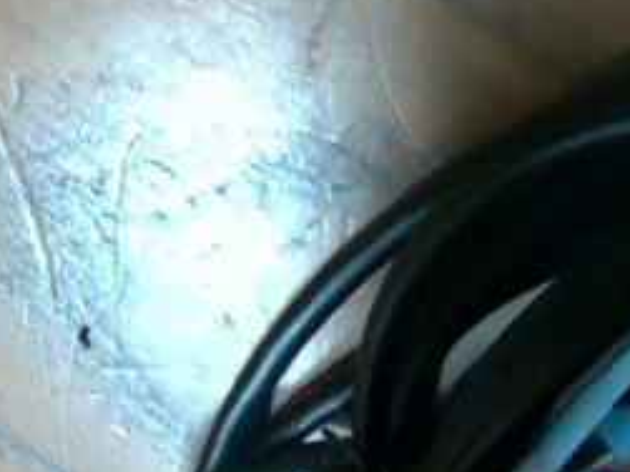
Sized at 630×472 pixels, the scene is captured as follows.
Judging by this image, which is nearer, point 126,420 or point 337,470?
point 337,470

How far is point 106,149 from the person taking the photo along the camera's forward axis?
98 mm

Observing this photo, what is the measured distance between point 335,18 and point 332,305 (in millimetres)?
33

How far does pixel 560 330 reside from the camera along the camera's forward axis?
77 mm

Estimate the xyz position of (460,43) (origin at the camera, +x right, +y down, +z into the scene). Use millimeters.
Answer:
(15, -20, 85)

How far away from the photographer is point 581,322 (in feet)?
0.249

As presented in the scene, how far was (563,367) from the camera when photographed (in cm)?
7.5

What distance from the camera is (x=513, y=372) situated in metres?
0.079

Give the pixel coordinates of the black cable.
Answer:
(440,284)

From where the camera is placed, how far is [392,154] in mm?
90

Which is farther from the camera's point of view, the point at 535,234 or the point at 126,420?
the point at 126,420

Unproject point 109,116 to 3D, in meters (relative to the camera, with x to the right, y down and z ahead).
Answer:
(-0.023, -0.014, 0.096)

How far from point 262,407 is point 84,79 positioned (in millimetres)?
45

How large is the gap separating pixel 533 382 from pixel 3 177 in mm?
67

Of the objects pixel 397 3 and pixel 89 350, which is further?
pixel 89 350

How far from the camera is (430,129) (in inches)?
3.49

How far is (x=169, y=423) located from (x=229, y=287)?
0.073ft

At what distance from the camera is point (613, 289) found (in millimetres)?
75
